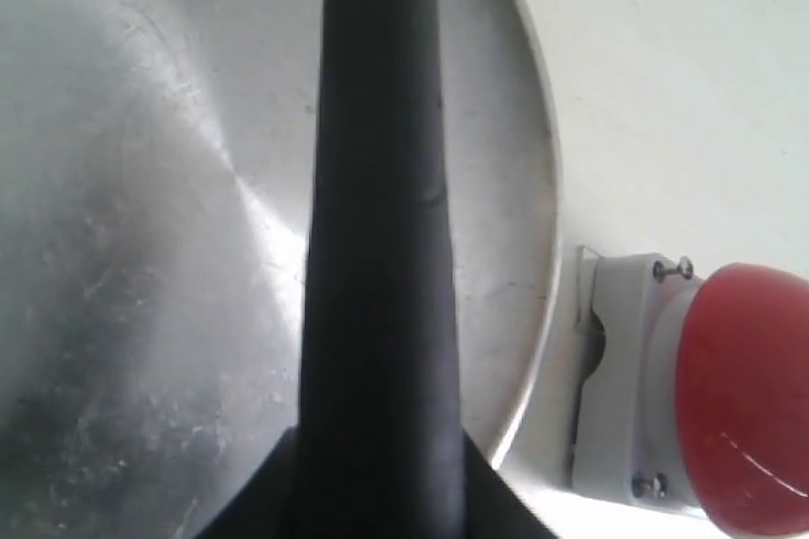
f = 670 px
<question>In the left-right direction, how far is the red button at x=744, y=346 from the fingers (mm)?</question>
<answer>right 108 millimetres</answer>
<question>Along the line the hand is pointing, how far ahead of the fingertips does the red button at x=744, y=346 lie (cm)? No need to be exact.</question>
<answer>8 centimetres</answer>
